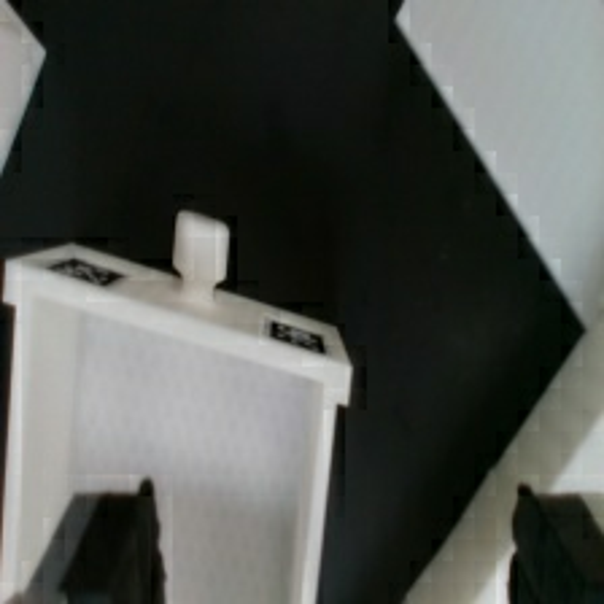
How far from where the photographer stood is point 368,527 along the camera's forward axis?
0.190m

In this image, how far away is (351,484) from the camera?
18.8 centimetres

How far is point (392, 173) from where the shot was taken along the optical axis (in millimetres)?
179

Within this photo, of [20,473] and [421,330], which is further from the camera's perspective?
[421,330]

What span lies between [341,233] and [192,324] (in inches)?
2.70

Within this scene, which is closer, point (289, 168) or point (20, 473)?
point (20, 473)

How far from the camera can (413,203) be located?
0.180 m

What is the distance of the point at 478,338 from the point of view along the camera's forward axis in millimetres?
186

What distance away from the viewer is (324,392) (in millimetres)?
141

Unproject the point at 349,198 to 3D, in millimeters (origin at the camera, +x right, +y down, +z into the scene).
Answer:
(18, -23, 179)

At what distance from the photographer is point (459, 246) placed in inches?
7.18

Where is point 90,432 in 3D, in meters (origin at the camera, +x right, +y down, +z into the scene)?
(-0.090, 0.032, 0.178)

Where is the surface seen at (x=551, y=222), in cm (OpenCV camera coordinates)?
(10.5, -1.8, 18.3)

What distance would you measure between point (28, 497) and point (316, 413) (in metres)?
0.102

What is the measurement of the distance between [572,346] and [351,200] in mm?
104

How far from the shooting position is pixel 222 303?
6.46 inches

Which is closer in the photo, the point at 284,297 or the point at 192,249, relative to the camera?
the point at 192,249

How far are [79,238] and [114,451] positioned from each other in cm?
5.2

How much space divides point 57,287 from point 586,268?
8.11 inches

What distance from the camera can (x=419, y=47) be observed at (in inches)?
6.91

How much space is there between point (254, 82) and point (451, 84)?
0.267ft
